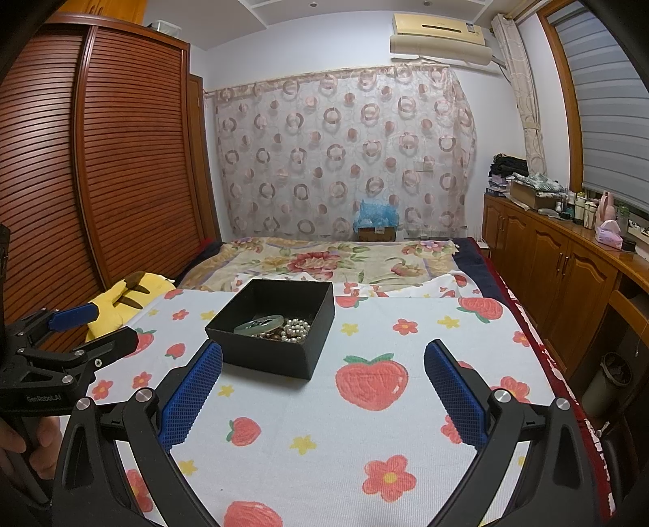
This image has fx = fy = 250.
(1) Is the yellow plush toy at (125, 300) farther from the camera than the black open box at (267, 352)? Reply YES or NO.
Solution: YES
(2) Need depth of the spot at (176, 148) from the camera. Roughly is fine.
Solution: 104 cm
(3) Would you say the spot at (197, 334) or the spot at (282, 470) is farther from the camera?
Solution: the spot at (197, 334)
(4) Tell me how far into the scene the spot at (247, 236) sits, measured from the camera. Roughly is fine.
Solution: 237 cm
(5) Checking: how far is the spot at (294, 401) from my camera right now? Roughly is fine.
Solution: 23 cm
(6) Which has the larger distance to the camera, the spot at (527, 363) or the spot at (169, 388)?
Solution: the spot at (527, 363)
